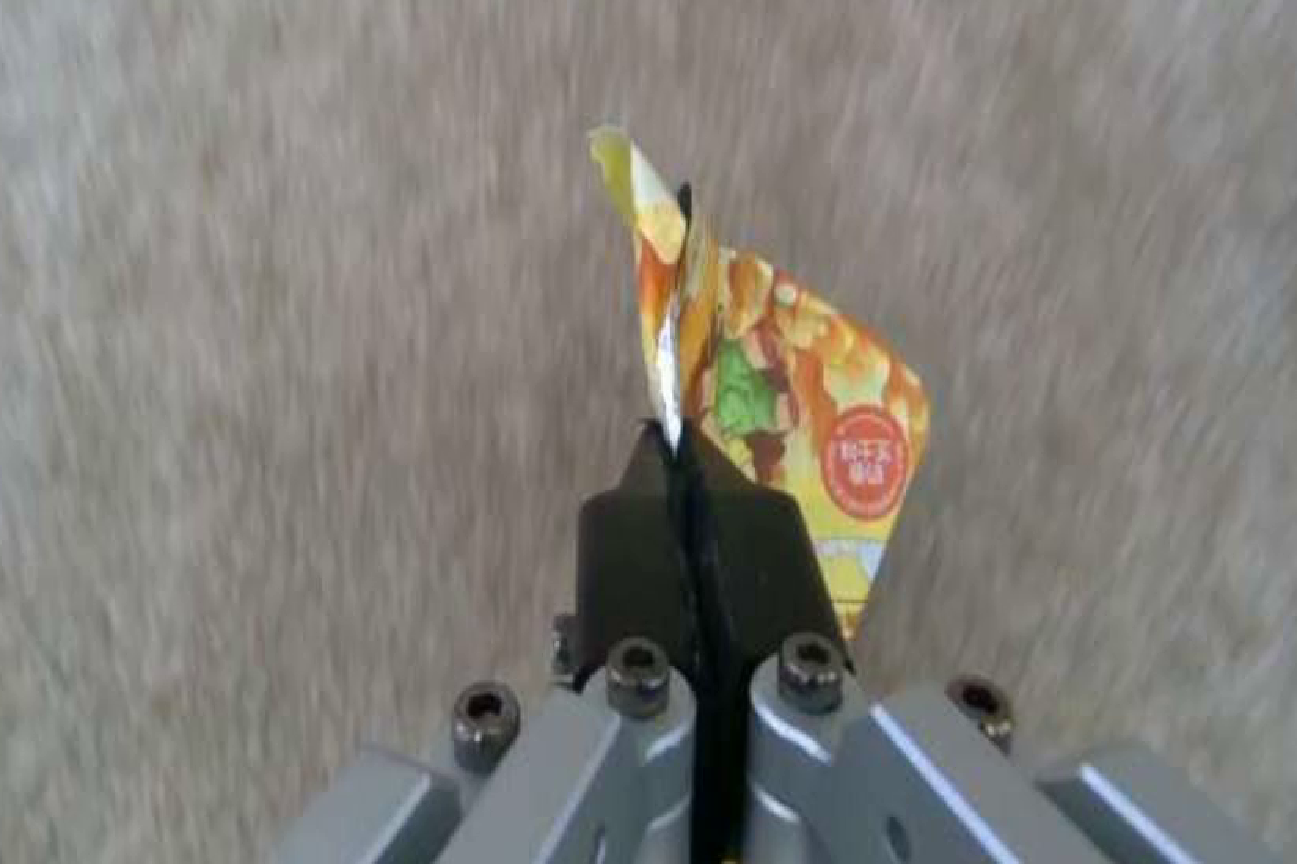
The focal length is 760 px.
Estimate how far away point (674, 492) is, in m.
0.131
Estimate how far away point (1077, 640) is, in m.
0.158
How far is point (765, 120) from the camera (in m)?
0.178
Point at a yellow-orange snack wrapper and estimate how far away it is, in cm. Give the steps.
Pixel: (790, 385)
Edges: (666, 434), (816, 297)
Span in pixels = sqrt((816 - 666)^2 + (434 - 297)^2) = 203 px
True span: about 4.1 cm
Depth = focal length * true span / span in pixels = 760 * 4.1 / 203 = 15.3 cm
